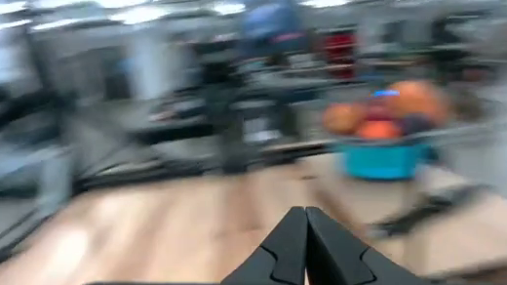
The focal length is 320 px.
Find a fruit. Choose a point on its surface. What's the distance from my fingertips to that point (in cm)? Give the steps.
Where the fingertips would meet: at (306, 219), depth ~ 10.9 cm
Fruit: at (375, 130), depth ~ 49.2 cm
Ahead = object depth - fingertip depth = 49.2 - 10.9 = 38.3 cm
Right of the fingertips ~ 14.6 cm
Down from the fingertips ~ -7.3 cm
Straight-line distance = sqrt(ahead**2 + right**2 + down**2) = sqrt(38.3**2 + 14.6**2 + (-7.3)**2) = 41.6 cm
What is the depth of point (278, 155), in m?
0.791
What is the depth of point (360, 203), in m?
0.444
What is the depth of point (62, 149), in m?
0.676
